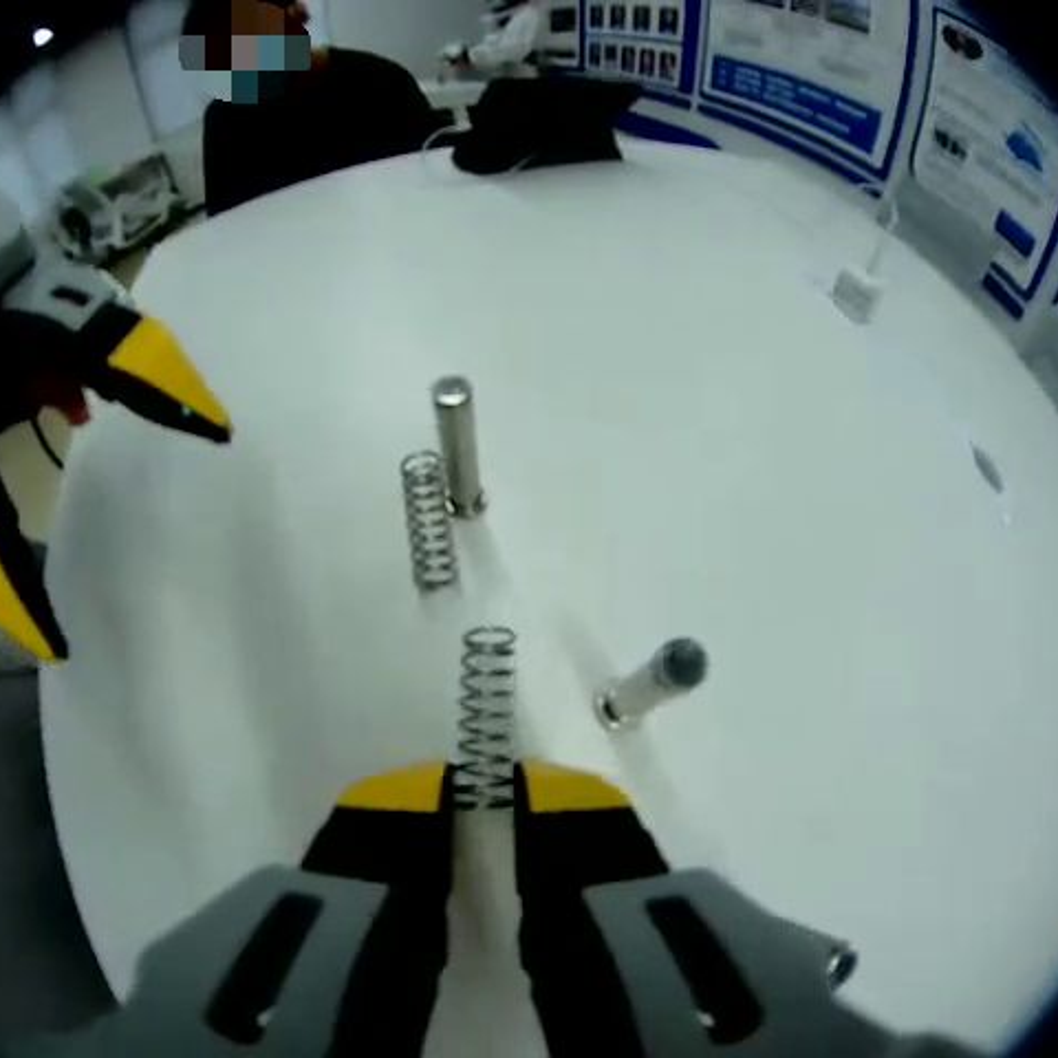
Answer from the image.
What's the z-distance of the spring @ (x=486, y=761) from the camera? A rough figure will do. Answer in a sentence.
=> Seen from the camera, the spring @ (x=486, y=761) lies at a depth of 13 centimeters.
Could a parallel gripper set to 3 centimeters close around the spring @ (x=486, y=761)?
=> yep
